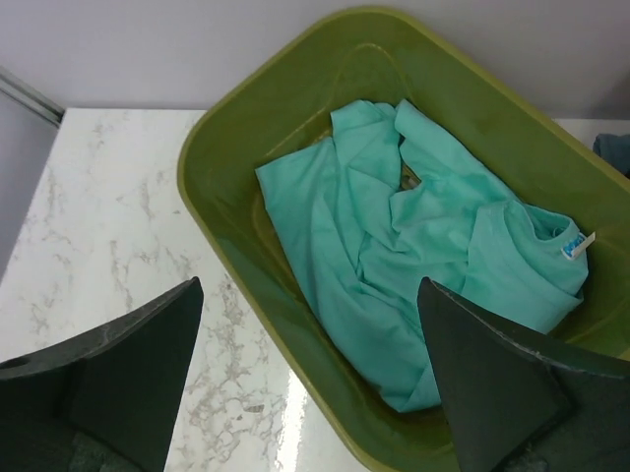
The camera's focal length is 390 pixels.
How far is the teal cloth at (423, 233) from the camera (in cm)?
41.1
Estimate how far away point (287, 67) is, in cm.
39.4
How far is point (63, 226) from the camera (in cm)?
61.4
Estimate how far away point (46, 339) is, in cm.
56.1
